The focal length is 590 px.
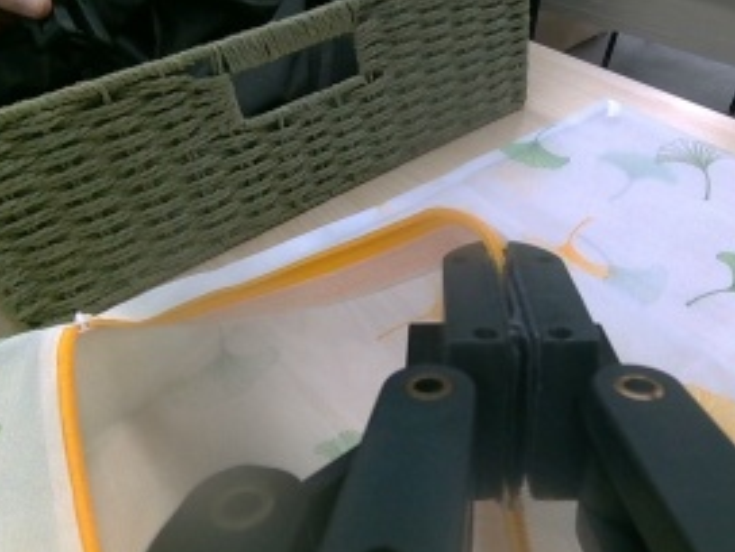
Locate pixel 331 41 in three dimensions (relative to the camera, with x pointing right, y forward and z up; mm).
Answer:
(-22, 373, 148)

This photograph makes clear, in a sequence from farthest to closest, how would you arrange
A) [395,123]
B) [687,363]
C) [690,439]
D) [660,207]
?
[395,123]
[660,207]
[687,363]
[690,439]

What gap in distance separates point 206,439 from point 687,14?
146.7 cm

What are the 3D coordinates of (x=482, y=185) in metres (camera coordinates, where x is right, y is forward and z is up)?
(0.079, 0.393, 0.062)

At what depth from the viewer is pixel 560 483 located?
77 mm

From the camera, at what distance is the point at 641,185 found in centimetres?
37.0

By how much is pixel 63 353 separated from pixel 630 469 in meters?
0.31

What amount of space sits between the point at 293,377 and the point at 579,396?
23.0 cm

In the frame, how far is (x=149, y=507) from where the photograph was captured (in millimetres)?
257

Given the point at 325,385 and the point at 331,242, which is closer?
the point at 325,385

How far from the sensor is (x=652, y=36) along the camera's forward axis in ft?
4.48

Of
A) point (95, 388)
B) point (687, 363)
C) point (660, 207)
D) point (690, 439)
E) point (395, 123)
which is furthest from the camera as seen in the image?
point (395, 123)

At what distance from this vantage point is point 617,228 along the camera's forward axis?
344 mm

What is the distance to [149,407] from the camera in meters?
0.29

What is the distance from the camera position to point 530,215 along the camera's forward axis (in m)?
0.36

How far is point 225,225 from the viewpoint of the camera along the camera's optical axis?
1.204 feet

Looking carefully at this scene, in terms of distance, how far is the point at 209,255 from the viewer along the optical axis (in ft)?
1.22

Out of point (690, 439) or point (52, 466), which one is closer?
point (690, 439)

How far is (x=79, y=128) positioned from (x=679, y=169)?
1.176 feet

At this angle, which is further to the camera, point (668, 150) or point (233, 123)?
point (668, 150)

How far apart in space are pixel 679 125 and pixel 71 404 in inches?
16.79

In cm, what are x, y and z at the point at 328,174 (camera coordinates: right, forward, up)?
(-2.4, 38.9, 6.7)

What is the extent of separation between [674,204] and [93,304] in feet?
1.15
